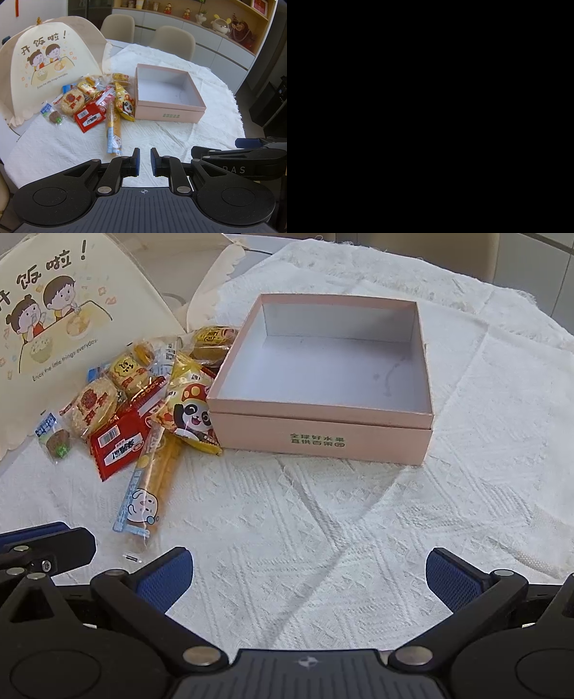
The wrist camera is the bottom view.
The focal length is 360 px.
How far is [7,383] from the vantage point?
41.6 centimetres

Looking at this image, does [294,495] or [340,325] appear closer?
[294,495]

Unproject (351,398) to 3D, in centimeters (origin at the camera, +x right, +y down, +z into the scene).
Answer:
(7.0, -7.4, 38.0)

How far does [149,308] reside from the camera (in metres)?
0.46

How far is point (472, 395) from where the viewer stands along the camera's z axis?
1.205ft

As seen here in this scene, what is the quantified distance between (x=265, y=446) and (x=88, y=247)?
0.43 meters

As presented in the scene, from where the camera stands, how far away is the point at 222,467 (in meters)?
0.35

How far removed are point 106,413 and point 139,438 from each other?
0.06 meters

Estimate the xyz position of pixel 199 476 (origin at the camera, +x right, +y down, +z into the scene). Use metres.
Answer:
(-0.087, 0.010, 0.348)

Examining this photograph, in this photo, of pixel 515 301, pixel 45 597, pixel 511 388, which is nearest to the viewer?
pixel 45 597

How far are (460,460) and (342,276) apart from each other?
0.41 meters

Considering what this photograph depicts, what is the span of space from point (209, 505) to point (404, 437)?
18.5cm

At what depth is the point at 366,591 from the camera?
26.3 centimetres

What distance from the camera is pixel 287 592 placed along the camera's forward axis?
271 mm

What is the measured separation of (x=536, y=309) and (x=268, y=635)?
25.16 inches

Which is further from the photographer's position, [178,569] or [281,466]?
[281,466]

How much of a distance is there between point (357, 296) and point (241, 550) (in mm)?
312

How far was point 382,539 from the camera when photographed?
285mm

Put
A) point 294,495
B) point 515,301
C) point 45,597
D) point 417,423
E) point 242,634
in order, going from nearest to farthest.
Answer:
1. point 45,597
2. point 242,634
3. point 417,423
4. point 294,495
5. point 515,301

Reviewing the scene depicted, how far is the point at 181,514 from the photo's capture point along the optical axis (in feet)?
1.07

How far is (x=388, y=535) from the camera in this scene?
0.941ft

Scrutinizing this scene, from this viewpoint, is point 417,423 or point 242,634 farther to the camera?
point 417,423

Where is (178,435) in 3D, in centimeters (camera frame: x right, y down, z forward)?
(-10.4, -2.9, 33.3)
